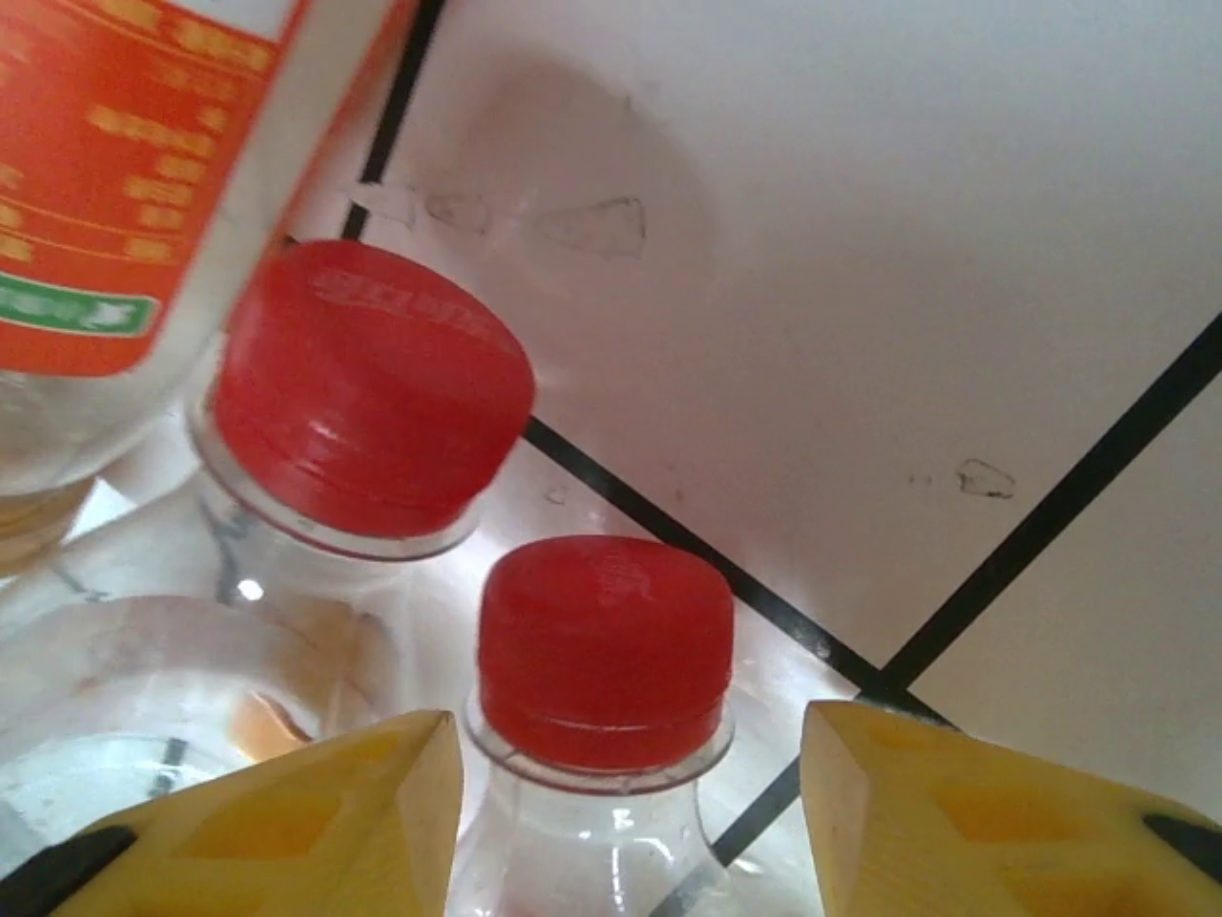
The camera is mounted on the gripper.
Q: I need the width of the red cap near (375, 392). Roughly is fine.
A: 3 cm.
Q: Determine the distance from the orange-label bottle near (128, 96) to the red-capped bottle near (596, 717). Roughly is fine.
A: 7 cm.
